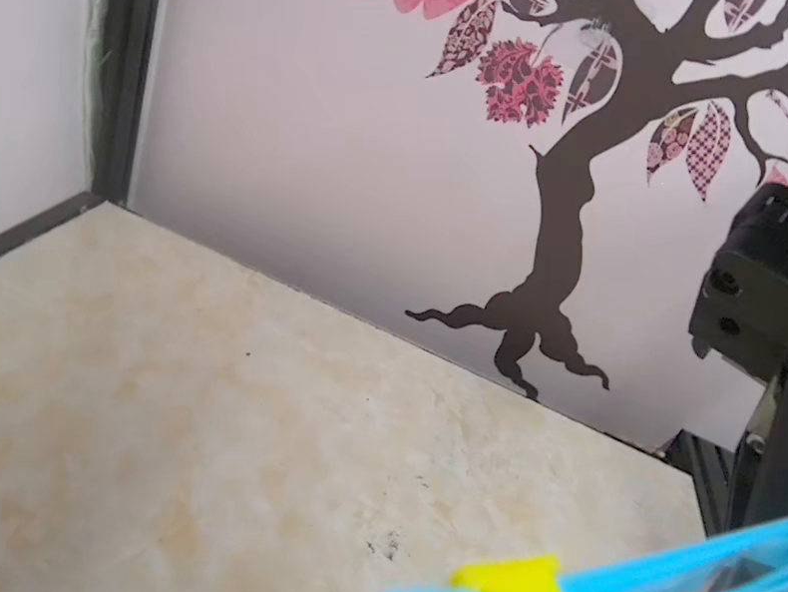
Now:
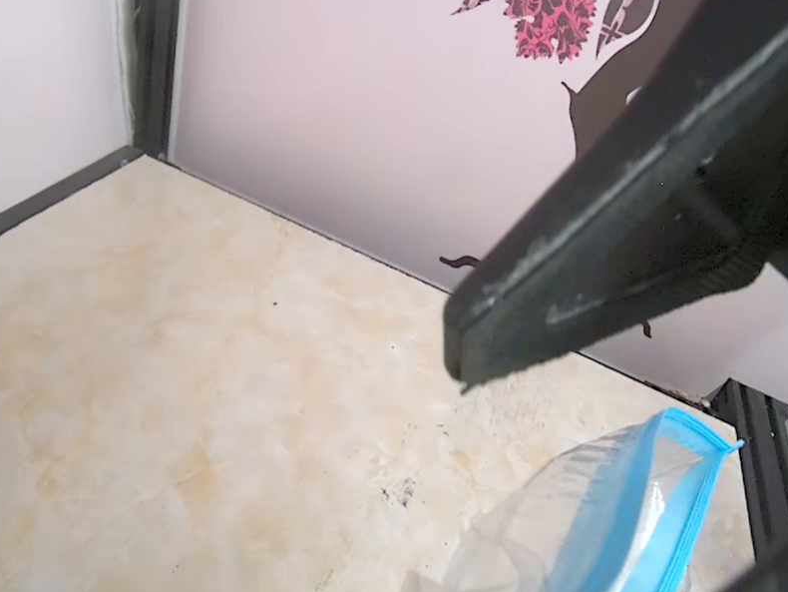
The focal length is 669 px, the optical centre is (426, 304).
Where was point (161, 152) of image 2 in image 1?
[121, 199]
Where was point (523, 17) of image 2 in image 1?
[494, 83]
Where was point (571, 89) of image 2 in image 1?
[537, 152]
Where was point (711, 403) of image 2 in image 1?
[666, 453]
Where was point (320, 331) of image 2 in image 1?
[295, 383]
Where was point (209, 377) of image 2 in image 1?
[186, 429]
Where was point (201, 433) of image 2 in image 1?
[181, 488]
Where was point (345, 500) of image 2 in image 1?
[332, 555]
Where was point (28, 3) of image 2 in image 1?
out of view
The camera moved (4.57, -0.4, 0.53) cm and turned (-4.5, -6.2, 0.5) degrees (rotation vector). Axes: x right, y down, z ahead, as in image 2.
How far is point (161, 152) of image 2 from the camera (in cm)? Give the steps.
In image 1: (121, 199)
Lens distortion: small, but non-square pixels can throw off triangulation
Depth ≈ 81.1 cm
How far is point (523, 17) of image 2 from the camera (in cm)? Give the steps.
In image 1: (494, 83)
Lens distortion: small, but non-square pixels can throw off triangulation
Depth ≈ 63.9 cm
